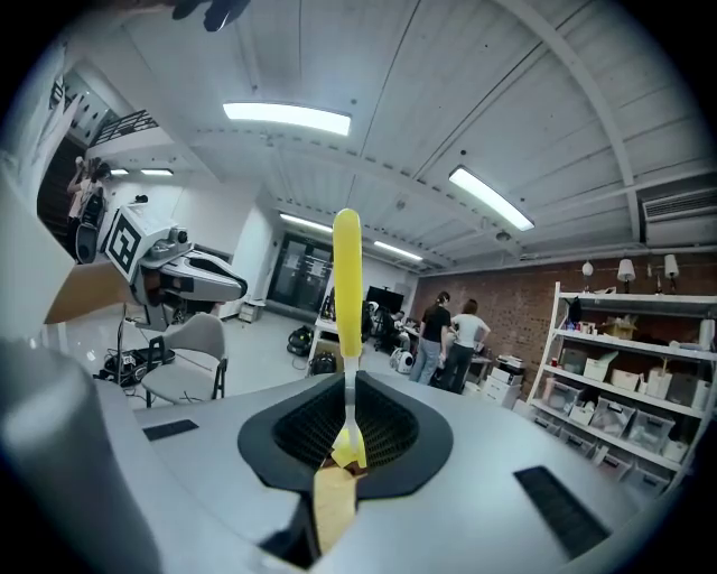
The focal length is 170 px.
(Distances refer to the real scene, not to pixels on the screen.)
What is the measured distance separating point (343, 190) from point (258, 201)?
1.655 metres

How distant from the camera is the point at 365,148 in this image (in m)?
1.611

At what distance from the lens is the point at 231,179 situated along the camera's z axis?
2491 mm

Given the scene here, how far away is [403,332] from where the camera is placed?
4.175 meters

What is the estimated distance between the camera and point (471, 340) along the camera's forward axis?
198.7 cm

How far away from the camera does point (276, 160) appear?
6.791ft

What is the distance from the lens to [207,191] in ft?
7.848

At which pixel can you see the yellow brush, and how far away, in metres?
(346, 280), 0.090 metres

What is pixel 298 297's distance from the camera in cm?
445.9

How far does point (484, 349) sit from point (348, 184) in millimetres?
3665

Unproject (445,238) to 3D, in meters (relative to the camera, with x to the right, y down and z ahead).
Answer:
(1.825, -1.000, 3.102)

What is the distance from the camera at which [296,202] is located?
10.874 ft

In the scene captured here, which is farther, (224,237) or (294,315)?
(294,315)

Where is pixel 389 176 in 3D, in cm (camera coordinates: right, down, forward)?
(42.3, -136.3, 183.4)

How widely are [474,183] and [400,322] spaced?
11.839 ft

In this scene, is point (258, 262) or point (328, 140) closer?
point (328, 140)

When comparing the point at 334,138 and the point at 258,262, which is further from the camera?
the point at 258,262

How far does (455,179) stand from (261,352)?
10.391ft
